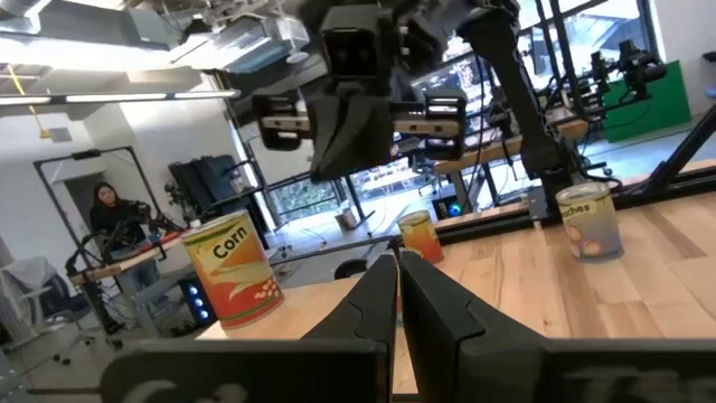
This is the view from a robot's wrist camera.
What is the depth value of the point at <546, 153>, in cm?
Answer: ~64.9 cm.
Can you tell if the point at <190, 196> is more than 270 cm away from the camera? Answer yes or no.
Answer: Yes.
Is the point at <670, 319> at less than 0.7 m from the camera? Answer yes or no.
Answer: Yes.
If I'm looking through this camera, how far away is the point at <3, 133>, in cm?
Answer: ~385.5 cm.
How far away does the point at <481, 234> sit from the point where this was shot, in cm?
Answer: ~76.1 cm.
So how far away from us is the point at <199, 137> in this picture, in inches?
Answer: ~191.0 in.
